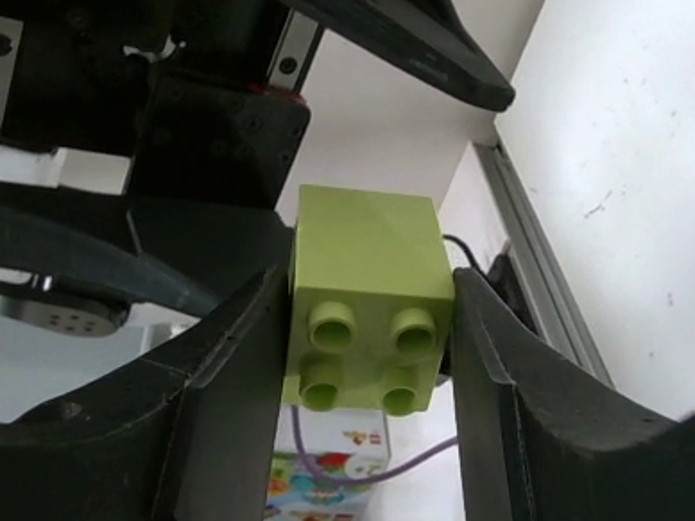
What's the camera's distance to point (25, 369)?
Approximately 232.3 centimeters.
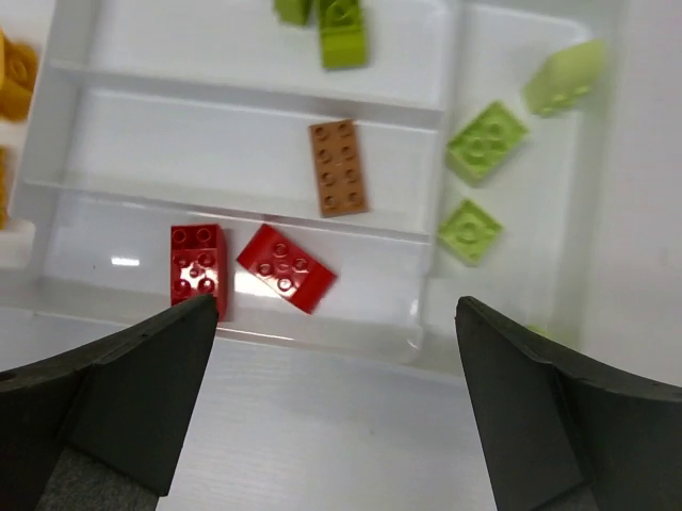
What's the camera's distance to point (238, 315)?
Approximately 28.4 centimeters.
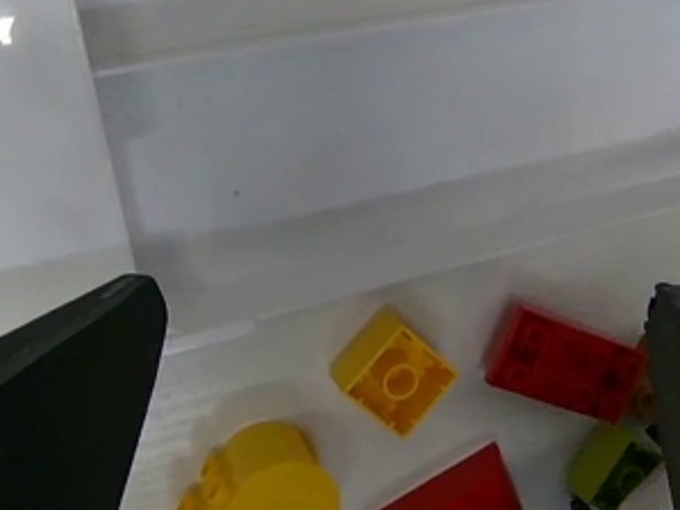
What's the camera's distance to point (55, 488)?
Approximately 11.6 centimeters.
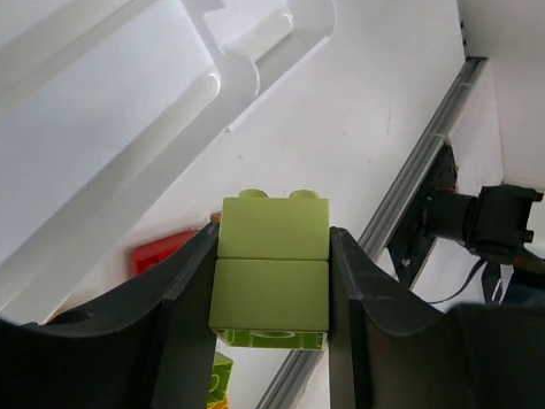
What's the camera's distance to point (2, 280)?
Approximately 23.2 centimeters.
